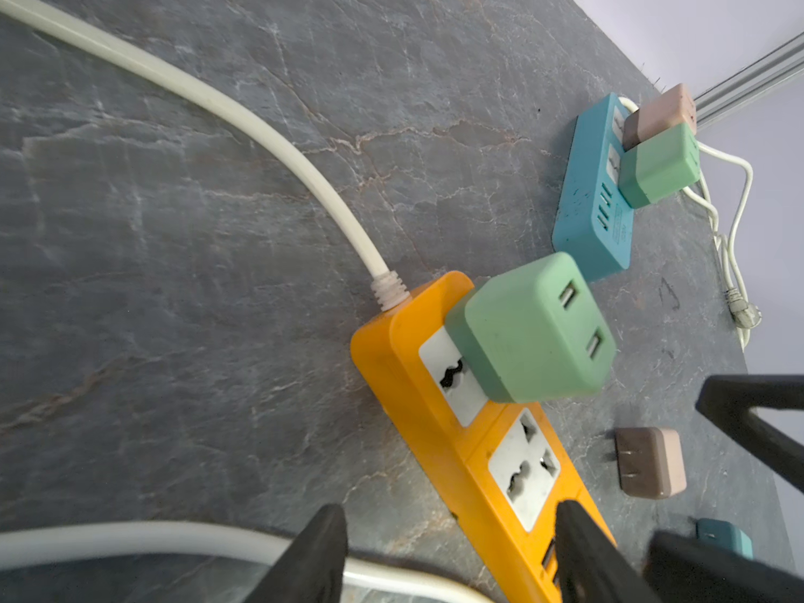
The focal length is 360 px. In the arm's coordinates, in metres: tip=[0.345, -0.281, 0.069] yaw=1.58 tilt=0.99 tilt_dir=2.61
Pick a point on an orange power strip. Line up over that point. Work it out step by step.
Orange power strip: at (480, 448)
Where the gripper would land: (348, 506)
Error right in the image: about 0.036 m
Error up in the image: about 0.019 m
Image right, in the arm's axes = (cos(yaw), sin(yaw)) = (cos(1.58), sin(1.58)) = (-0.009, 1.000)
Image up, in the arm's axes = (-sin(yaw), cos(yaw)) = (-1.000, -0.009)
Move = error right * image right + error up * image up = 0.036 * (-0.009, 1.000) + 0.019 * (-1.000, -0.009) = (-0.019, 0.036) m
Goal = tip + move = (0.345, -0.281) + (-0.019, 0.036) = (0.326, -0.245) m
Distance to move = sqrt((-0.019)^2 + 0.036^2) = 0.041 m
Lined up already (within 0.02 m)? 0.041 >= 0.02, so no
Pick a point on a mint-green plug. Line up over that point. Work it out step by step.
Mint-green plug: at (531, 330)
Where the gripper would land: (348, 506)
Error right in the image: about 0.023 m
Error up in the image: about 0.051 m
Image right, in the arm's axes = (cos(yaw), sin(yaw)) = (cos(1.58), sin(1.58)) = (-0.009, 1.000)
Image up, in the arm's axes = (-sin(yaw), cos(yaw)) = (-1.000, -0.009)
Move = error right * image right + error up * image up = 0.023 * (-0.009, 1.000) + 0.051 * (-1.000, -0.009) = (-0.051, 0.023) m
Goal = tip + move = (0.345, -0.281) + (-0.051, 0.023) = (0.294, -0.258) m
Distance to move = sqrt((-0.051)^2 + 0.023^2) = 0.056 m
Lined up already (within 0.02 m)? 0.056 >= 0.02, so no
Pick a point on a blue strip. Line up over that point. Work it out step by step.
Blue strip: at (589, 213)
Where the gripper would land: (348, 506)
Error right in the image: about 0.138 m
Error up in the image: about 0.155 m
Image right, in the arm's axes = (cos(yaw), sin(yaw)) = (cos(1.58), sin(1.58)) = (-0.009, 1.000)
Image up, in the arm's axes = (-sin(yaw), cos(yaw)) = (-1.000, -0.009)
Move = error right * image right + error up * image up = 0.138 * (-0.009, 1.000) + 0.155 * (-1.000, -0.009) = (-0.156, 0.137) m
Goal = tip + move = (0.345, -0.281) + (-0.156, 0.137) = (0.189, -0.144) m
Distance to move = sqrt((-0.156)^2 + 0.137^2) = 0.208 m
Lined up already (within 0.02 m)? 0.208 >= 0.02, so no
